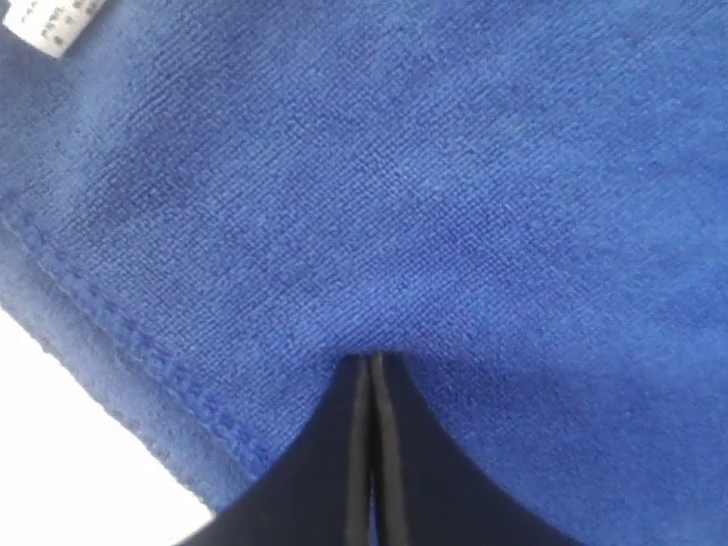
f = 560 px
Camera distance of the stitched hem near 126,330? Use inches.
4.6 in
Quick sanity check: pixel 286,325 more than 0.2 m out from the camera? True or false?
false
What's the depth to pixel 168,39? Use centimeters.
10.3 cm
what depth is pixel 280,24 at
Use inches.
4.2 in
